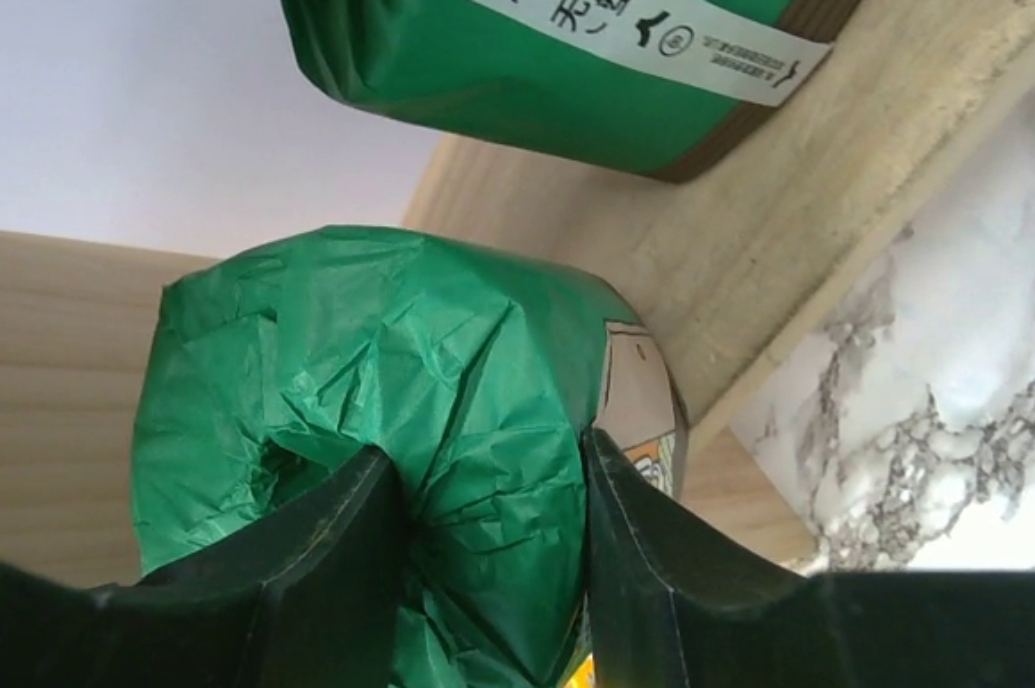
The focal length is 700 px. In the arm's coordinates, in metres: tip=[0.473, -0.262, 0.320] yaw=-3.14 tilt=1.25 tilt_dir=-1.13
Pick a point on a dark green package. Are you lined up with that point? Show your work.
Dark green package: pixel (463, 360)
Where the gripper would land if lowered vertically: (496, 440)
Offset right in the picture ≈ 0.023 m (as if seen from straight overhead; perspective puts the point's pixel left of the landing spot)
Offset up in the picture ≈ 0.012 m
Picture right, in the arm's axes = (cos(yaw), sin(yaw)) = (cos(-3.14), sin(-3.14)) = (-1.000, -0.002)
Picture up, in the arm's axes = (-sin(yaw), cos(yaw)) = (0.002, -1.000)
Move = offset right × picture right + offset up × picture up = 0.023 × (-1.000, -0.002) + 0.012 × (0.002, -1.000) = (-0.023, -0.012) m
Target = tip + move = (0.473, -0.262) + (-0.023, -0.012) = (0.450, -0.274) m
Length of the move = √((-0.023)² + (-0.012)²) = 0.026 m
Lined up (within 0.02 m)? 0.026 ≥ 0.02, so no
